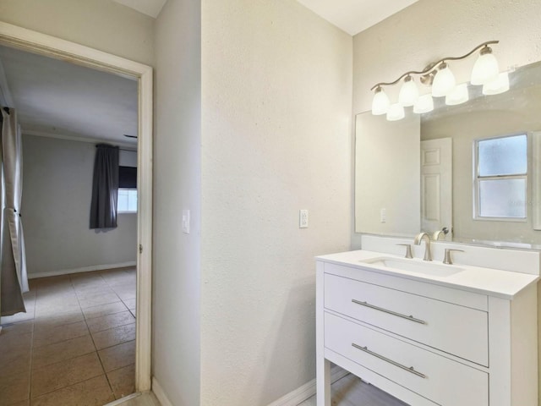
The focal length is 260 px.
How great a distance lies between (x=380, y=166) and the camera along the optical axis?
1837 mm

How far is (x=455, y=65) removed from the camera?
144 cm

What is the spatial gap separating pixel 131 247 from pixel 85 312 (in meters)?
2.51

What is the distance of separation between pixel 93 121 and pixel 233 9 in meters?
3.61

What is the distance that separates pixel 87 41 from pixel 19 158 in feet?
8.48

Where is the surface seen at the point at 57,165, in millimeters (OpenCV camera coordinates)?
(-3816, -672, 4633)

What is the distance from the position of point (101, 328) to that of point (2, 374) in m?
0.78

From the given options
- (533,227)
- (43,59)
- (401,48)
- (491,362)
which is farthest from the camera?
(43,59)

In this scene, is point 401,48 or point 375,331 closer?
point 375,331

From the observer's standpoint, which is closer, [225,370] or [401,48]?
[225,370]

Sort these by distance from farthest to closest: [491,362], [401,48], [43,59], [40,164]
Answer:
[40,164] → [43,59] → [401,48] → [491,362]

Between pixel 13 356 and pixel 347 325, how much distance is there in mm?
2785

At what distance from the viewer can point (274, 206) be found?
58.9 inches

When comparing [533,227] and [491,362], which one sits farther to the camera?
[533,227]

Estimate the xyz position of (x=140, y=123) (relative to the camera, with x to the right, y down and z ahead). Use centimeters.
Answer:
(-86, -53, 172)

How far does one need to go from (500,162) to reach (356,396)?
1596 millimetres

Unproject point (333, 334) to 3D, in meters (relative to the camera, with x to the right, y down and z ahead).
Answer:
(0.34, 0.70, 1.38)

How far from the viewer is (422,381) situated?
3.47 ft

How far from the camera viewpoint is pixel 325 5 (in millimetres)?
1625

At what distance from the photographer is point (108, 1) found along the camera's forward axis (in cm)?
158

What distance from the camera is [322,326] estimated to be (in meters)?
1.44

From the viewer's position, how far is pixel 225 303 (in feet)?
4.25

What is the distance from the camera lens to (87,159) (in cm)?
494
